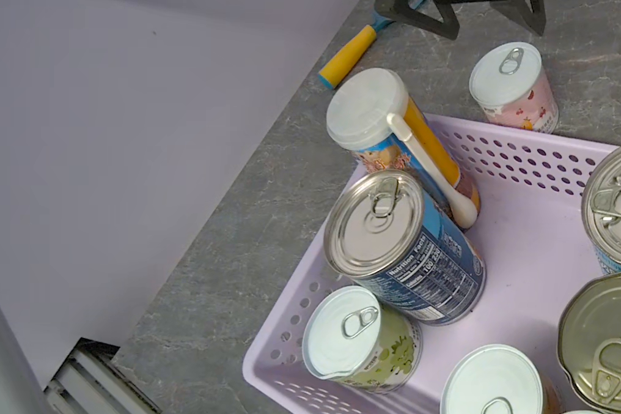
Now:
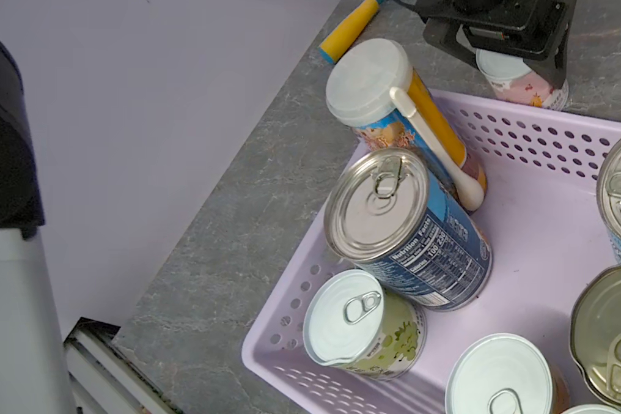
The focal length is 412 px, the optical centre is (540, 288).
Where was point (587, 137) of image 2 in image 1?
[574, 157]
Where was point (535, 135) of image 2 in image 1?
[525, 156]
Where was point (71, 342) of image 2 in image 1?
[70, 363]
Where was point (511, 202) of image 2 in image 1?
[504, 219]
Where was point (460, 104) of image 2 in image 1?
[454, 128]
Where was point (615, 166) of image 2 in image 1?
[598, 185]
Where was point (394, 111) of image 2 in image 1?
[391, 135]
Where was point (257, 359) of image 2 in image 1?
[257, 374]
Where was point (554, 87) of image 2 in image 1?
[544, 111]
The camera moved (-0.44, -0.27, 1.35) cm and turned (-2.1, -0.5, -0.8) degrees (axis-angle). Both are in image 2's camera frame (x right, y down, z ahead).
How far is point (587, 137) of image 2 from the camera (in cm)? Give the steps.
Match in image 1: (574, 157)
Lens distortion: small, but non-square pixels can throw off triangulation
Depth by eye: about 31.1 cm
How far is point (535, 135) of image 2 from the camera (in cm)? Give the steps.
Match in image 1: (525, 156)
Lens distortion: small, but non-square pixels can throw off triangulation
Depth by eye: about 33.7 cm
